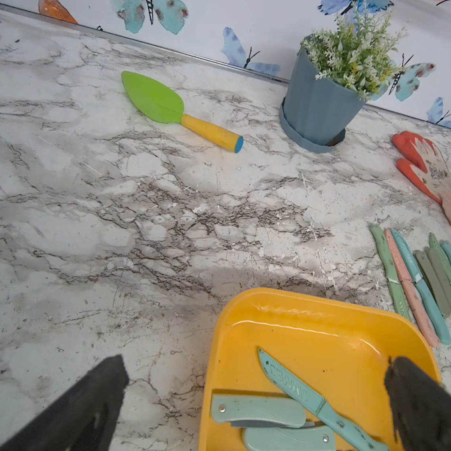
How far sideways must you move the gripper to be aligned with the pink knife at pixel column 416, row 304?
23.0 cm right
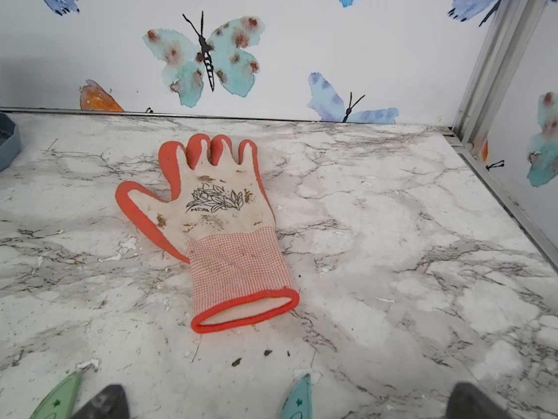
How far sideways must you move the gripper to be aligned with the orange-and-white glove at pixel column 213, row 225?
5.4 cm left
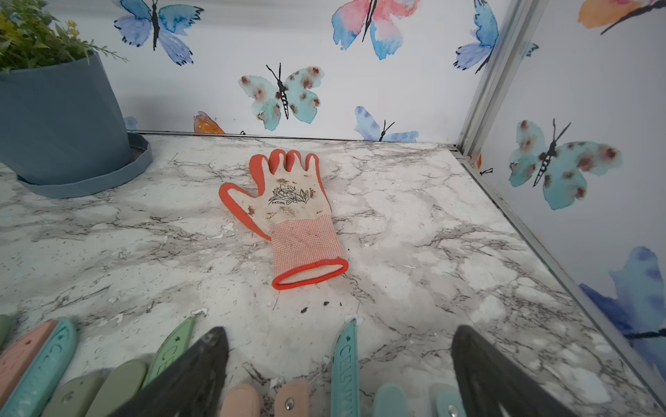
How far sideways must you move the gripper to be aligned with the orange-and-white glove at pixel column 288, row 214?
5.3 cm left
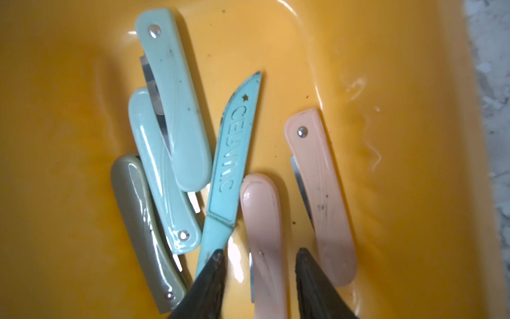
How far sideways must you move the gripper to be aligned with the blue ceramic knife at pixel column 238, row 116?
1.2 cm left
